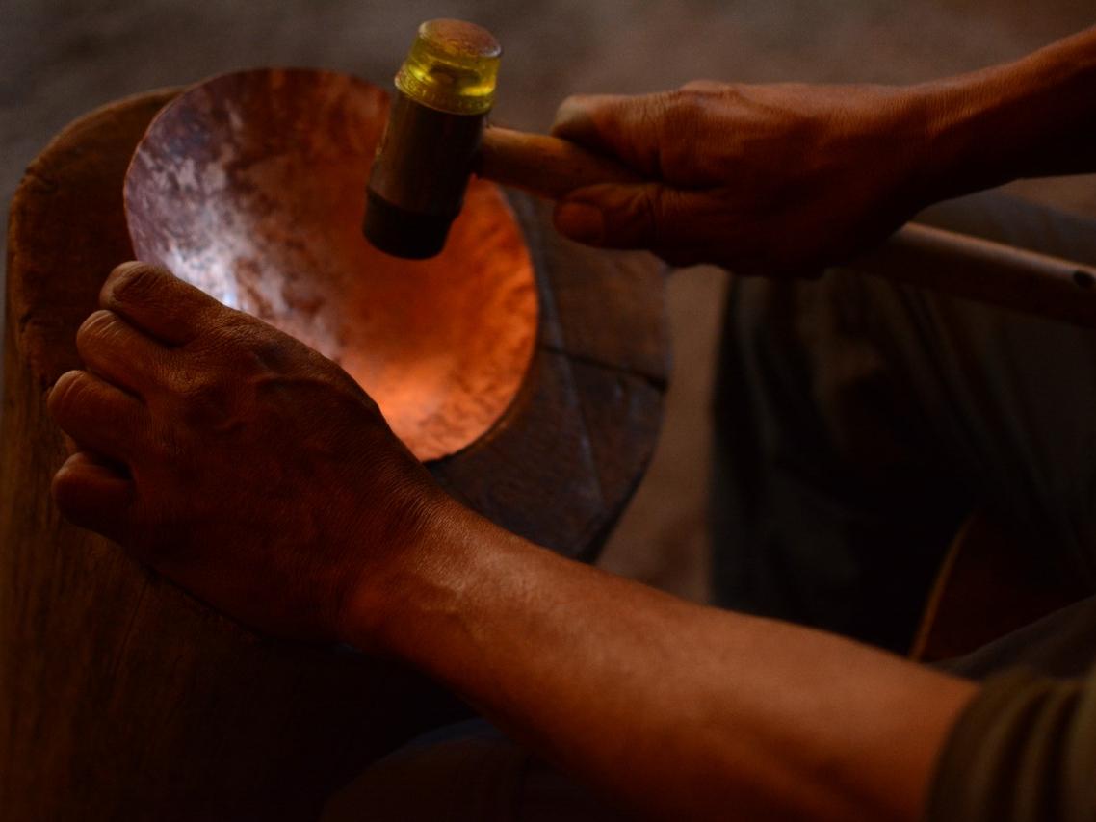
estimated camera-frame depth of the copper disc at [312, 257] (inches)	25.7
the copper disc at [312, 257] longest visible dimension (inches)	7.5
